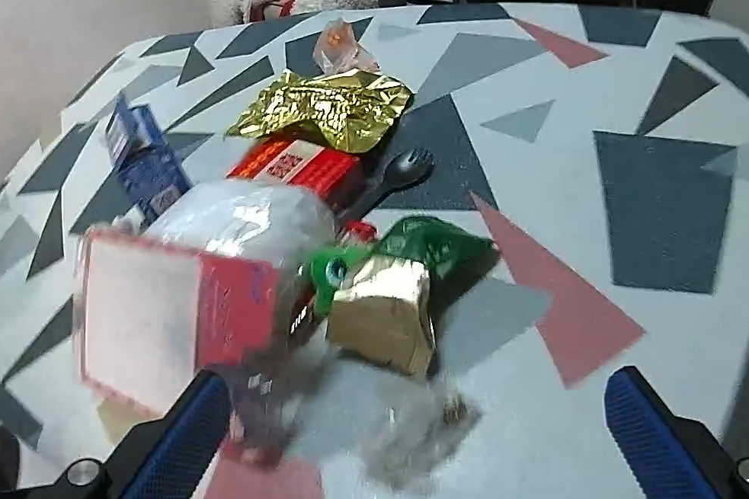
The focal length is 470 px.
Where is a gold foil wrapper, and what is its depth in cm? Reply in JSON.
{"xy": [379, 315], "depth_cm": 22.1}
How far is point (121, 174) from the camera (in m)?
0.250
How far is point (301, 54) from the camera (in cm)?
48.8
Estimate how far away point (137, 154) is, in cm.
25.2
